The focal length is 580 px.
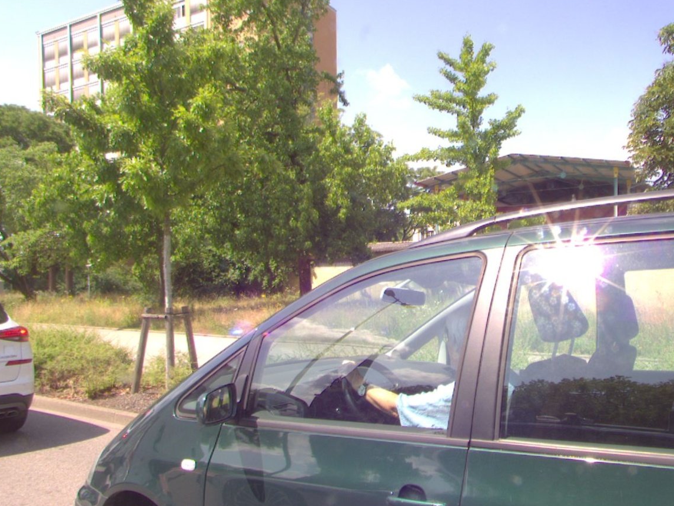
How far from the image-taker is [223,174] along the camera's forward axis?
29.6 feet

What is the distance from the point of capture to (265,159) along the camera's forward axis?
908cm

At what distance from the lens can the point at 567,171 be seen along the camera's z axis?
44.8 metres

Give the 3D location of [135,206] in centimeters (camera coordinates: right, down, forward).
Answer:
(-260, -57, 812)

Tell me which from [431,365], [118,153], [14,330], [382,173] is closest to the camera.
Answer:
[431,365]

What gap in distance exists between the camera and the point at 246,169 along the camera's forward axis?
893cm

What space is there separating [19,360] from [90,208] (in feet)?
47.0

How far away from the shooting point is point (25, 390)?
6.49 m

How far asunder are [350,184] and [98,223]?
7715 millimetres

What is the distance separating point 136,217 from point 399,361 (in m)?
5.95

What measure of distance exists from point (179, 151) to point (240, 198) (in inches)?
470

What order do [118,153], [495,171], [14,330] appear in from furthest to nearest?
[495,171], [118,153], [14,330]

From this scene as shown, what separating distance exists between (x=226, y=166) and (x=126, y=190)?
4.68 feet

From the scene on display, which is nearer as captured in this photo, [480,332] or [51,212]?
[480,332]

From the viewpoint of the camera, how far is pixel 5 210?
3137 centimetres

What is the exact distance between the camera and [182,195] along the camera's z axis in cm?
844

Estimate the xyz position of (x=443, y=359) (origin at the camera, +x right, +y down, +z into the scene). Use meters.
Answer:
(0.63, 0.60, 3.33)

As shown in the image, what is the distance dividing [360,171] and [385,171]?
1.03m

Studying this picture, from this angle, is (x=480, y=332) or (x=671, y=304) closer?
(x=671, y=304)

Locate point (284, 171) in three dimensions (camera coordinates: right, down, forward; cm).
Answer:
(-77, -120, 923)

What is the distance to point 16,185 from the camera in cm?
3317

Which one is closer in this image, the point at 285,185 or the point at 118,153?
the point at 118,153

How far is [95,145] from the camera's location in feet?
25.8
